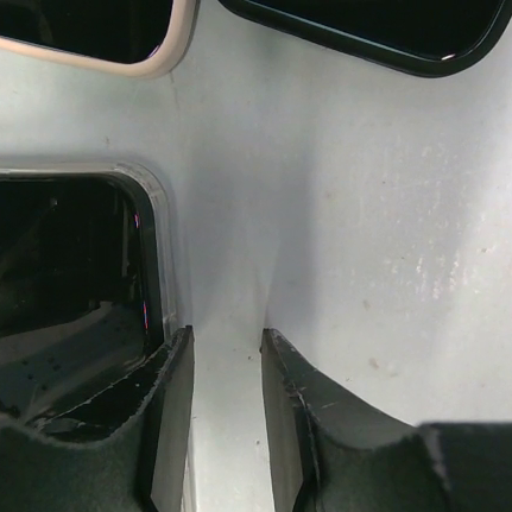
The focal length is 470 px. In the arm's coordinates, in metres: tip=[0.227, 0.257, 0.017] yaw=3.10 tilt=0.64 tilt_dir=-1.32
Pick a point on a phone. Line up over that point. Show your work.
Phone: at (136, 38)
Spot straight below the gripper: (228, 336)
Gap right in the image ≈ -0.022 m
Gap up in the image ≈ 0.087 m
Image right, in the arm's axes = (cos(yaw), sin(yaw)) = (cos(3.10), sin(3.10)) = (-0.999, 0.042)
Image up, in the arm's axes = (-sin(yaw), cos(yaw)) = (-0.042, -0.999)
Move = gap right · image right + gap up · image up = -0.022 · (-0.999, 0.042) + 0.087 · (-0.042, -0.999) = (0.018, -0.088) m
Target = tip + move = (0.227, 0.257) + (0.018, -0.088) = (0.245, 0.169) m
Distance to move = √(0.018² + (-0.088)²) = 0.090 m
Already lined up (within 0.02 m)? 0.090 ≥ 0.02, so no
